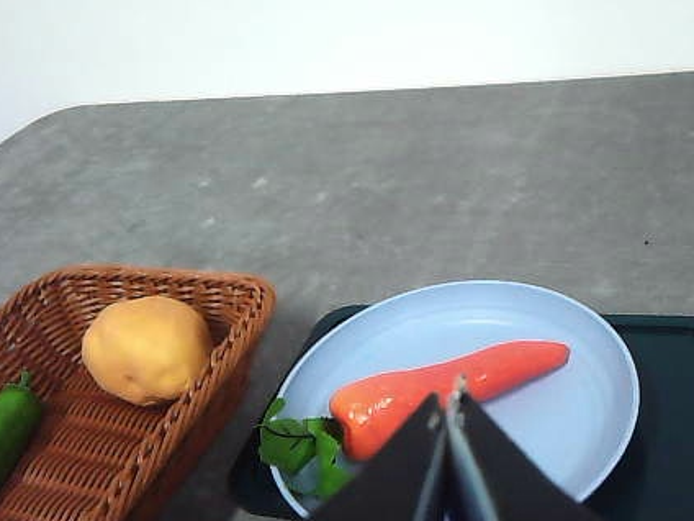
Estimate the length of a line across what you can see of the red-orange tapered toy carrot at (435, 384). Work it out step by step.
Real size ≈ 11.3 cm
Opposite edges: (343, 428), (526, 341)
Size in the image = √((526 − 343)² + (428 − 341)²) = 203 px
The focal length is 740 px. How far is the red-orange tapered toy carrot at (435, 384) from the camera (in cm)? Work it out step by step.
Distance from the camera = focal length × real size ÷ size in the image = 740 × 11.3 ÷ 203 = 41.2 cm
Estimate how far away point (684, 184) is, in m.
0.565
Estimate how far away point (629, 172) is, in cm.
59.2
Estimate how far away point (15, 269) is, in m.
0.648
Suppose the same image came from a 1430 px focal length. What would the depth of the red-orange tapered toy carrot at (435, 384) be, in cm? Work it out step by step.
Distance from the camera = focal length × real size ÷ size in the image = 1430 × 11.3 ÷ 203 = 79.6 cm
